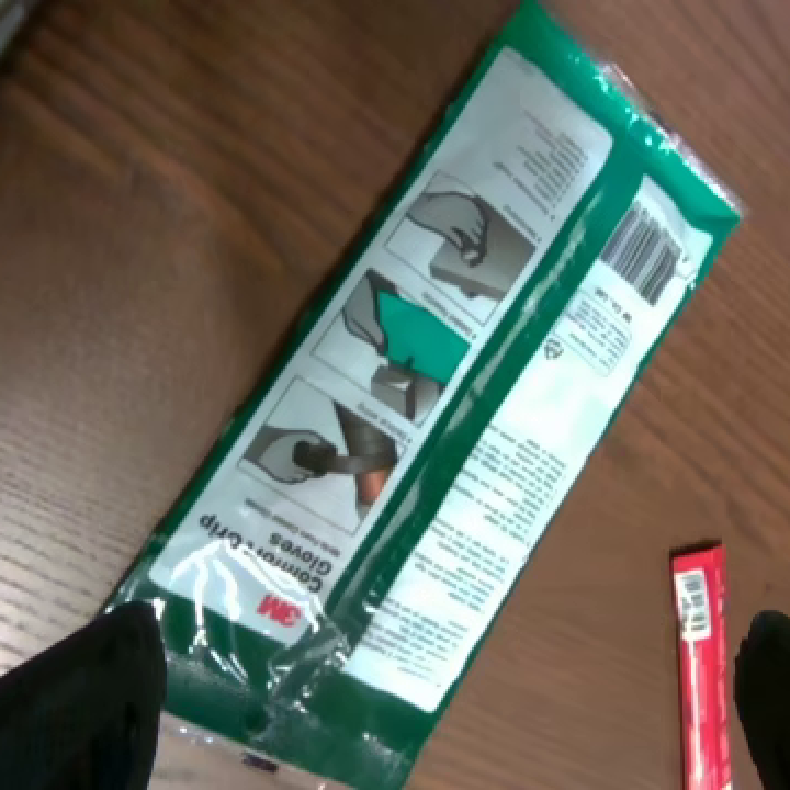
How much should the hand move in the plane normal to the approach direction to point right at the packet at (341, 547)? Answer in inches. 1.7 inches left / 3.8 inches down.
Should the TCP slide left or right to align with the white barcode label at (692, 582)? Right.
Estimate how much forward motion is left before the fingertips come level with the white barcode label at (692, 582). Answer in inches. 7.7 inches.
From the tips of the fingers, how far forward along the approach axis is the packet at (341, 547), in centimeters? 14.4 centimeters.
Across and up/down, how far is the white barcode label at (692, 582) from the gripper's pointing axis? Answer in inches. 4.5 inches right / 6.2 inches down.
